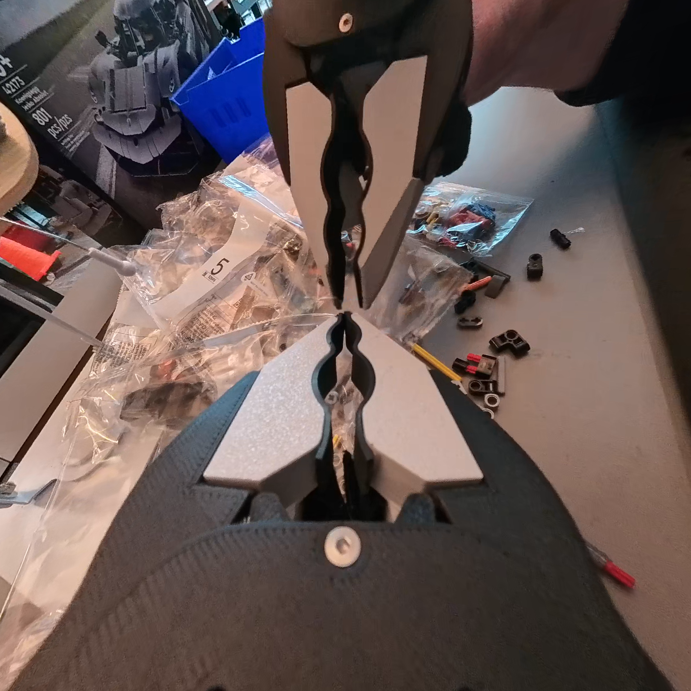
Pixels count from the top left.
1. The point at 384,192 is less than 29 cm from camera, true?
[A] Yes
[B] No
[A] Yes
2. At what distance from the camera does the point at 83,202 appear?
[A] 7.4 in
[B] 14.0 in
[B] 14.0 in
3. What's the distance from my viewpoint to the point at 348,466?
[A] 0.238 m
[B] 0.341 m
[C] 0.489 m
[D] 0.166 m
[D] 0.166 m
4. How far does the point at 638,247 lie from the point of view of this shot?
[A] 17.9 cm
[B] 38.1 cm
[A] 17.9 cm
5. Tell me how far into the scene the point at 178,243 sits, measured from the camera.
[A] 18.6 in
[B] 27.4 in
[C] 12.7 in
[C] 12.7 in
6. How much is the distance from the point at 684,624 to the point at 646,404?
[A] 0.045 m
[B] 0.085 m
[B] 0.085 m
